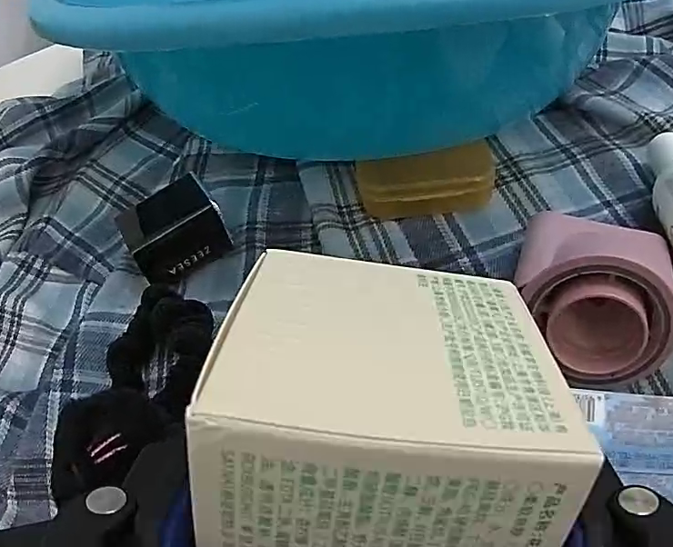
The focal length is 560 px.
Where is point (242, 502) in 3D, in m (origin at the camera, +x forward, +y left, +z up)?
(0.070, 0.013, -0.031)

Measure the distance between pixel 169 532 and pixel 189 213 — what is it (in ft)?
0.538

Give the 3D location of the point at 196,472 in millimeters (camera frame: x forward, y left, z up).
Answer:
(70, 19, -27)

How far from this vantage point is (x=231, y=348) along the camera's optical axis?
0.268 ft

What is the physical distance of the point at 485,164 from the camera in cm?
23.4

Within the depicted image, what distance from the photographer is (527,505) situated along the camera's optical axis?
0.068 m

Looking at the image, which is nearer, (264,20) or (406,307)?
(406,307)

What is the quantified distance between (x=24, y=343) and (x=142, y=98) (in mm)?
168

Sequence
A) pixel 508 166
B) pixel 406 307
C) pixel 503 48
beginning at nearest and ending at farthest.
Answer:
pixel 406 307 < pixel 503 48 < pixel 508 166

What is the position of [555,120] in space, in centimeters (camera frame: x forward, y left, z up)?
(27.7, -11.8, 8.2)

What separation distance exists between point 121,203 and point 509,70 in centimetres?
20.2

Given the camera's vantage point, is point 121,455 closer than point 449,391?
No

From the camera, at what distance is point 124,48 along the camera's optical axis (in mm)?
157

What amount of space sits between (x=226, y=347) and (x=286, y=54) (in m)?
0.124

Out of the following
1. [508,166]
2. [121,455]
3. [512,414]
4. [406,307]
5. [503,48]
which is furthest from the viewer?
[508,166]

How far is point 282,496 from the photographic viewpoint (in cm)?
6.9

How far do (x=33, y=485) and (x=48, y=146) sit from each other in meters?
0.188

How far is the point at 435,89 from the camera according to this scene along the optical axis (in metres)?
0.189

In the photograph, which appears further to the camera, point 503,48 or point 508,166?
point 508,166

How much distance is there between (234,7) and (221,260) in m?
0.121

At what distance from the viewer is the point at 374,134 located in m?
0.215

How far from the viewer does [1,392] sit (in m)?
0.204

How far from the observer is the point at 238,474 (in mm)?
69
